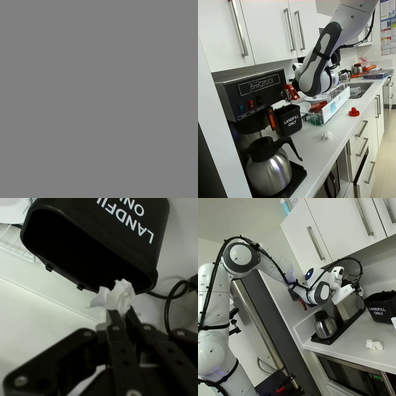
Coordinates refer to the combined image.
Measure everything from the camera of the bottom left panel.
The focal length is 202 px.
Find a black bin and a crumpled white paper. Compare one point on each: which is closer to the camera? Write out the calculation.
Black bin: at (147, 214), depth ≈ 28.2 cm
Crumpled white paper: at (120, 294), depth ≈ 16.2 cm
Comparison: 16.2 < 28.2
Answer: crumpled white paper
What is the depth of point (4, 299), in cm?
51.5
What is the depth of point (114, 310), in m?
0.158
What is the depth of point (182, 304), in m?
0.579
